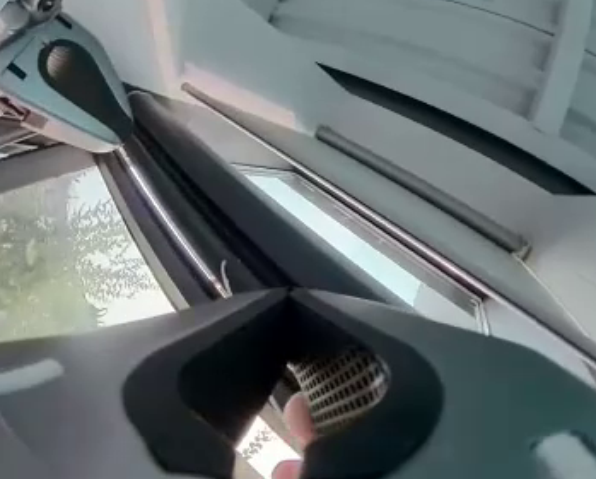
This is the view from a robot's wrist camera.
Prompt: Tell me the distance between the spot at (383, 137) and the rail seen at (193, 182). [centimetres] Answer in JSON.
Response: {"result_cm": 73.7}

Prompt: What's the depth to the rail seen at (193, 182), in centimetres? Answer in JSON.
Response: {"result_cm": 24.5}

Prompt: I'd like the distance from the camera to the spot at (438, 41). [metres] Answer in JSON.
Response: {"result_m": 0.899}

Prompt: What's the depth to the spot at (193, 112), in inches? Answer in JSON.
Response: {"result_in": 18.5}

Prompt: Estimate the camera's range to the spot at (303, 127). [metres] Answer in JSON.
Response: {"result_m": 0.800}

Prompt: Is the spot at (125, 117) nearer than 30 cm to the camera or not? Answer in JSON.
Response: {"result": true}

